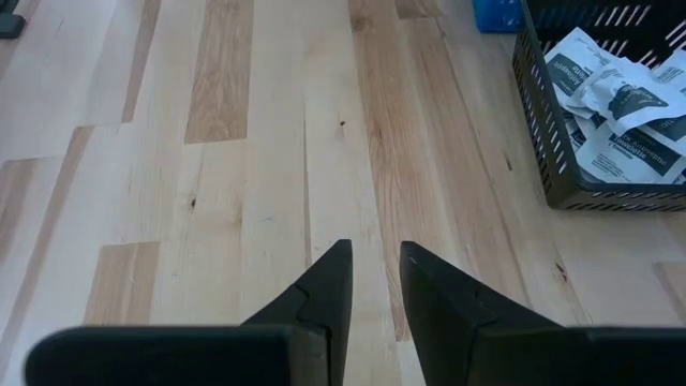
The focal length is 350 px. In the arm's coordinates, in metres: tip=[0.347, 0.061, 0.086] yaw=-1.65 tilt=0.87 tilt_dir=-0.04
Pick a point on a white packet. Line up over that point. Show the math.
White packet: pixel (575, 58)
Going straight down, the gripper lands at: (372, 313)
Gap right in the image ≈ 0.143 m
Gap up in the image ≈ 0.161 m
Image right, in the arm's axes = (cos(yaw), sin(yaw)) = (cos(-1.65), sin(-1.65)) = (-0.079, -0.997)
Image up, in the arm's axes = (-sin(yaw), cos(yaw)) = (0.997, -0.079)
Move = gap right × image right + gap up × image up = 0.143 × (-0.079, -0.997) + 0.161 × (0.997, -0.079) = (0.149, -0.155) m
Target = tip + move = (0.347, 0.061) + (0.149, -0.155) = (0.496, -0.094) m
Length of the move = √(0.149² + (-0.155)²) = 0.215 m
Lined up to begin with (within 0.02 m)? 0.215 ≥ 0.02, so no
